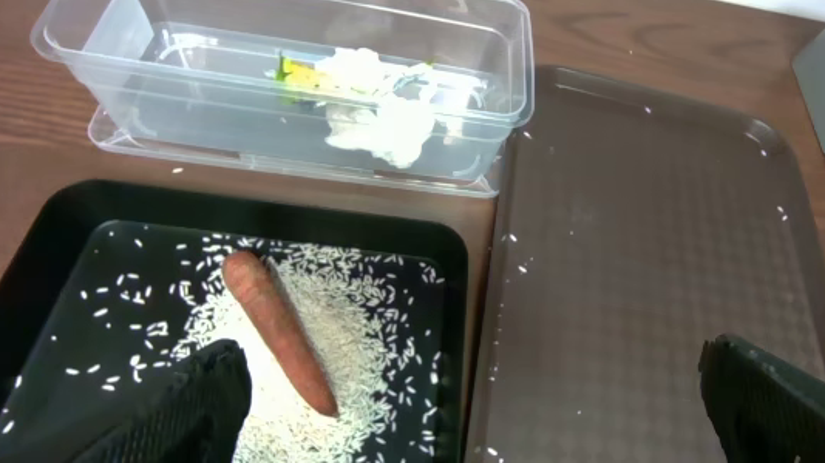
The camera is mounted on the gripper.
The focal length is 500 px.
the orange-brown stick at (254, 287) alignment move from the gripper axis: Left 0.14 meters, then down 0.13 meters.
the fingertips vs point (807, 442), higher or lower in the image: Higher.
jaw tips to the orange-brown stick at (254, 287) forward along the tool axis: 0.19 meters.
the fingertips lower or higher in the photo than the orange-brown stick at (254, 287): Lower.
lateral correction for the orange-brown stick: Left.
